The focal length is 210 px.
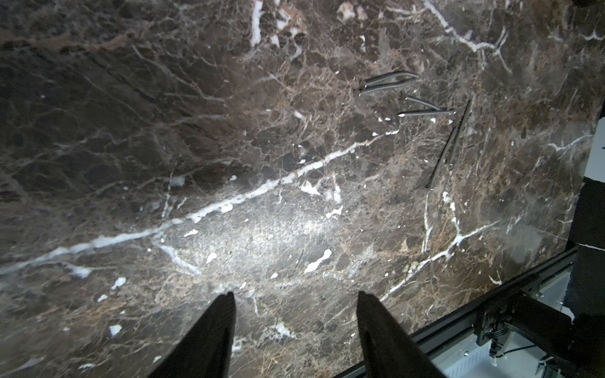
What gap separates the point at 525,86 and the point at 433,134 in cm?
18.7

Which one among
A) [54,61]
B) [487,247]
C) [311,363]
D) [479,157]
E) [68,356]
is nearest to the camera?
[54,61]

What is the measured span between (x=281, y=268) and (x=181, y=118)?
0.426 ft

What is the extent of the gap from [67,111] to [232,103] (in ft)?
0.273

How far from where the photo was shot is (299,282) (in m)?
0.191

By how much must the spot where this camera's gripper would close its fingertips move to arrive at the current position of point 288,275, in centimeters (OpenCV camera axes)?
(-0.8, 2.4, 9.0)

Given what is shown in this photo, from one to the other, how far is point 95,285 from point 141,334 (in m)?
0.045

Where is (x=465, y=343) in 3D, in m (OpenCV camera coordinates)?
(0.274, 0.244, 0.346)

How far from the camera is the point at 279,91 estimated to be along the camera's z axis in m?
0.153

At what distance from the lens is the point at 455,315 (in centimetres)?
32.2

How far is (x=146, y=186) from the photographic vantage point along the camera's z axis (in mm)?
130

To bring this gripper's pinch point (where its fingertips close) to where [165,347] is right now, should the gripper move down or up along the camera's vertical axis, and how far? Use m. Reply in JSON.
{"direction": "down", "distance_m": 0.060}

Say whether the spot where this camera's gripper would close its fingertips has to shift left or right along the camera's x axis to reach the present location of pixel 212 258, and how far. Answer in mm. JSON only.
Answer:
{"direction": "left", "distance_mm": 62}

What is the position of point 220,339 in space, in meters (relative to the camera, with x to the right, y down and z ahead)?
(-0.029, 0.056, 0.082)

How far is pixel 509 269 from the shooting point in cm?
37.4

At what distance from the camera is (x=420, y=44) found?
19.8cm

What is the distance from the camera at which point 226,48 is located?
0.441 feet

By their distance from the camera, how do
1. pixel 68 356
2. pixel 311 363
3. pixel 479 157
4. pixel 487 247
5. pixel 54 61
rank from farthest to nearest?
pixel 487 247, pixel 479 157, pixel 311 363, pixel 68 356, pixel 54 61

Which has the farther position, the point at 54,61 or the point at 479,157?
the point at 479,157

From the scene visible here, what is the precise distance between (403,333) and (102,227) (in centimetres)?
16.1

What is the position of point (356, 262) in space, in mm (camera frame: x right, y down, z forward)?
(60, 75, 216)

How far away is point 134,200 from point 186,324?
0.307ft

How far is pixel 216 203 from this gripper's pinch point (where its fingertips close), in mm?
87

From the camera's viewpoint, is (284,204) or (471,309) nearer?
(284,204)

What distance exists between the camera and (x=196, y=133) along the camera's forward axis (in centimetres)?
13.6

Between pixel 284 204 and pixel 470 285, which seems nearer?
pixel 284 204

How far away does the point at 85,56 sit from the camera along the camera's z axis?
109 mm
